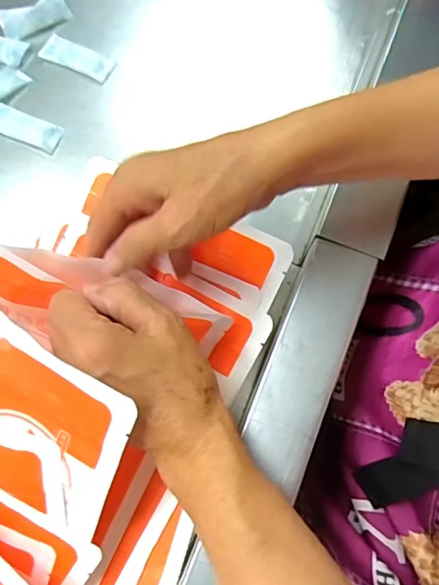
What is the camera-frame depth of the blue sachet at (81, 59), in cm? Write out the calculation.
Edge pixels: (43, 45), (111, 74)
Real span parallel to the image plane ≈ 7.0 cm
Apparent span = √((111 - 43)² + (74 - 45)²) = 74 px
Focal length ≈ 500 px
Depth = focal length × real span / apparent span = 500 × 7.0 / 74 = 47.3 cm
